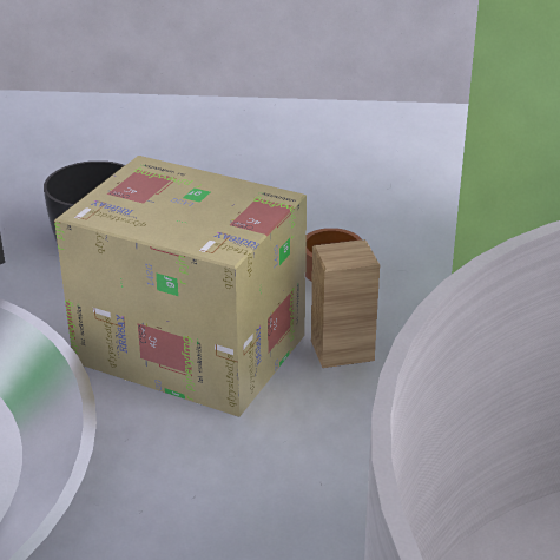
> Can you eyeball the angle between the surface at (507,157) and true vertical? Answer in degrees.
0°
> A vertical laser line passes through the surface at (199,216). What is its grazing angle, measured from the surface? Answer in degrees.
90°
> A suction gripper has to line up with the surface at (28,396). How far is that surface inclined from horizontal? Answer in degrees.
36°
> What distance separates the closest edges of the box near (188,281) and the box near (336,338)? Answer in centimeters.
0.4 centimeters
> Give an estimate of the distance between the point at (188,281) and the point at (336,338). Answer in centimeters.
7.8 centimeters
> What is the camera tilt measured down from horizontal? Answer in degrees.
33°
